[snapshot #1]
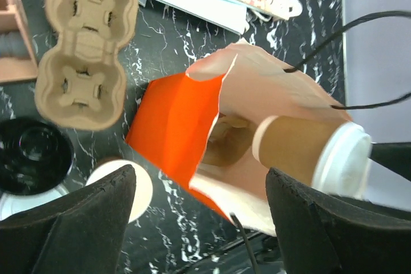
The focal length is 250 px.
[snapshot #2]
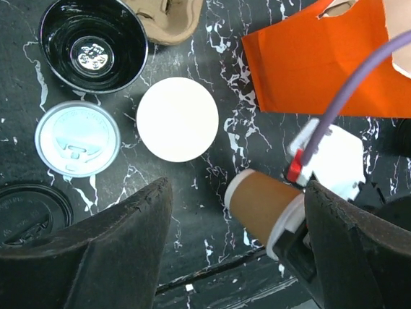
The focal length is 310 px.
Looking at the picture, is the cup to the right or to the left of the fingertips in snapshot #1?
right
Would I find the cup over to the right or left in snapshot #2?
left
